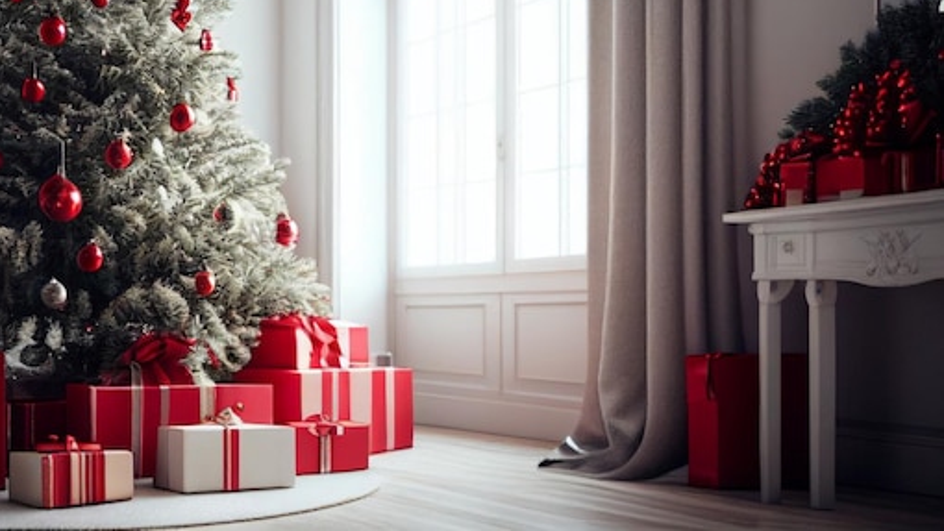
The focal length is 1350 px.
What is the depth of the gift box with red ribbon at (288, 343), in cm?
459.8
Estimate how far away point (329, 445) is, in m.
4.012
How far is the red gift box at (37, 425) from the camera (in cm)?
409.0
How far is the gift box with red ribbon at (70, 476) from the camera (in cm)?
337.5
